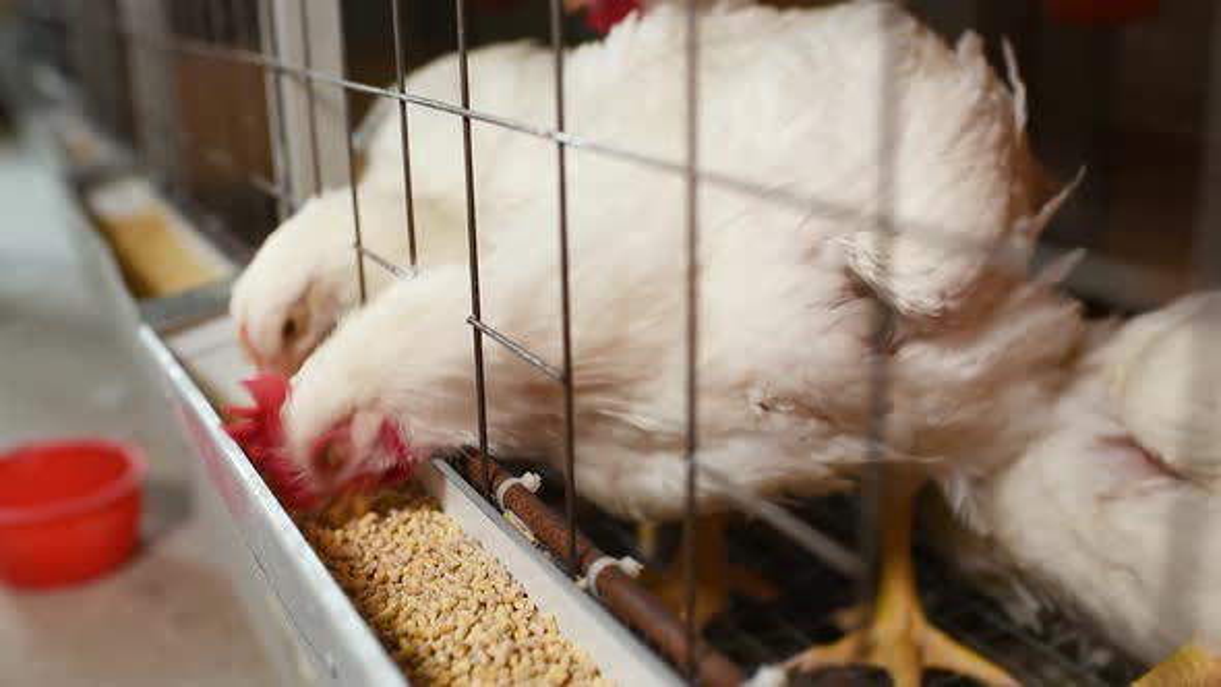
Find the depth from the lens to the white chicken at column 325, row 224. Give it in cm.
90.5 cm.
